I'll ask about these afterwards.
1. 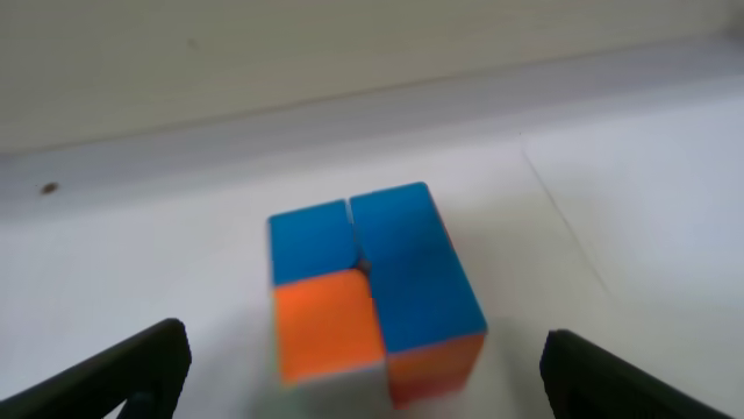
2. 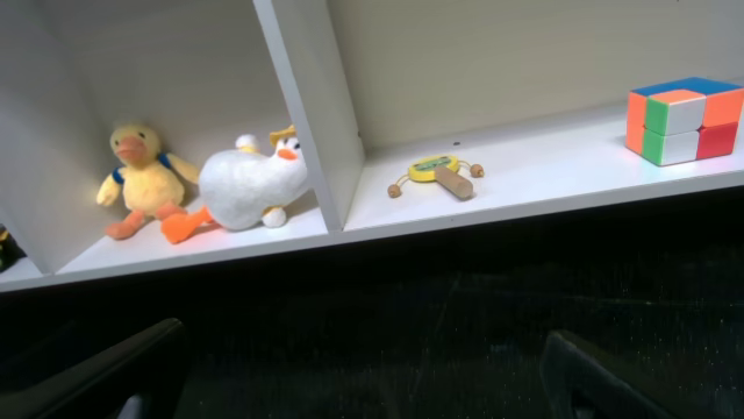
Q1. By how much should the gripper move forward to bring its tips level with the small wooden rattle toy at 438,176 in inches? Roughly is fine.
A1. 10

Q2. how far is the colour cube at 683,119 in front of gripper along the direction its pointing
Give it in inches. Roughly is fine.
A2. 8

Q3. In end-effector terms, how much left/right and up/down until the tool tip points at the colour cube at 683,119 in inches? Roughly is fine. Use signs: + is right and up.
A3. (+9, +0)

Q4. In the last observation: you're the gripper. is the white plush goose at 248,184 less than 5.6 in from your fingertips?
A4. No.

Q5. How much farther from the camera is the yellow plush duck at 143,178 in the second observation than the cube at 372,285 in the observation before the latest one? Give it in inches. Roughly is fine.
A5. 13

